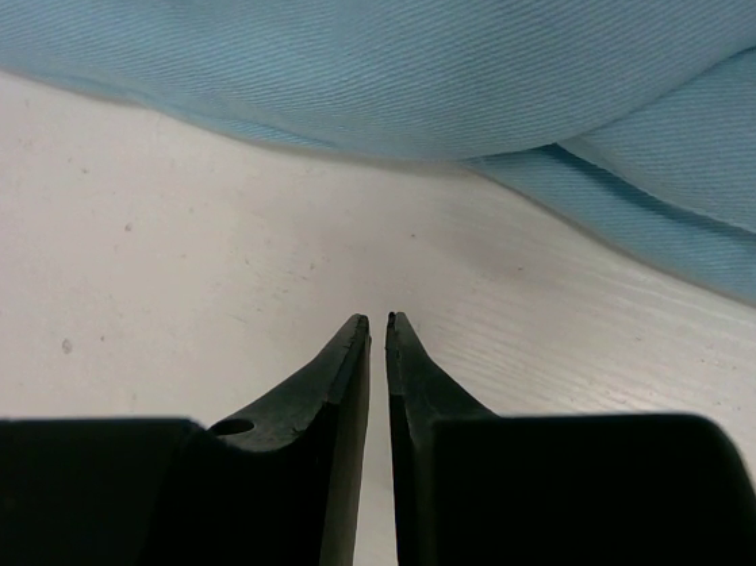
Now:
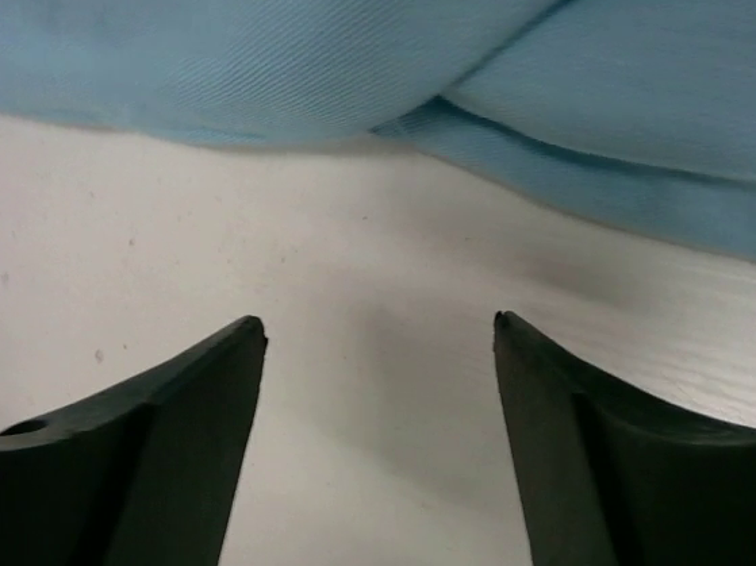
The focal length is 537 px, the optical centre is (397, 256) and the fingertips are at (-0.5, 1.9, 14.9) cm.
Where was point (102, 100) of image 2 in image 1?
[158, 81]
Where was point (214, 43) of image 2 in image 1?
[328, 49]
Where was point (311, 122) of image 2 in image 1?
[414, 143]
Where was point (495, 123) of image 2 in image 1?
[604, 171]
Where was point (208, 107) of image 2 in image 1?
[298, 111]
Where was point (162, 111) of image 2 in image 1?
[234, 105]
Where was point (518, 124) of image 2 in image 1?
[637, 178]
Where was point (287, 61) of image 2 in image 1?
[416, 83]
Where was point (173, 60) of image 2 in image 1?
[270, 56]
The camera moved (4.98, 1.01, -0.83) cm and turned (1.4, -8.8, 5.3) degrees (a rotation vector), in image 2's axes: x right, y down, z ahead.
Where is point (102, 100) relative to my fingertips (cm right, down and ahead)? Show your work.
In image 1: (158, 81)
Lens distortion: small
Without the rotation = (158, 81) rotated by (-1.4, 8.8, -5.3) degrees = (239, 122)
Parallax in x = 239 - 102 = 137 px
Pixels from centre = 239 - 397 = -158 px
Depth = (focal length * move right - pixels from centre * move ahead) / parallax = (537 * 4.98 - (-158) * (-0.83)) / 137 = (2674.26 - 131.14) / 137 = 2543.12 / 137 = 18.6 cm
Right of the camera ~ -10.4 cm
Down from the camera ~ -5.5 cm
Offset = (right, down, depth) - fingertips = (-10.4, -5.5, 18.6) - (-0.5, 1.9, 14.9) = (-9.9, -7.4, 3.7) cm
Between the fingers? no
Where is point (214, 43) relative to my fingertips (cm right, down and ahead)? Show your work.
In image 1: (328, 49)
Lens distortion: small
Without the rotation = (328, 49) rotated by (-1.4, 8.8, -5.3) degrees = (393, 69)
Parallax in x = 393 - 214 = 179 px
Pixels from centre = 393 - 397 = -4 px
Depth = (focal length * move right - pixels from centre * move ahead) / parallax = (537 * 4.98 - (-4) * (-0.83)) / 179 = (2674.26 - 3.32) / 179 = 2670.94 / 179 = 14.9 cm
Right of the camera = (x - centre x) * depth / focal length = (214 - 397) * 14.9 / 537 = -5.1 cm
Down from the camera = (y - centre y) * depth / focal length = (43 - 256) * 14.9 / 537 = -5.9 cm
Offset = (right, down, depth) - fingertips = (-5.1, -5.9, 14.9) - (-0.5, 1.9, 14.9) = (-4.6, -7.8, 0.0) cm
Between the fingers? no
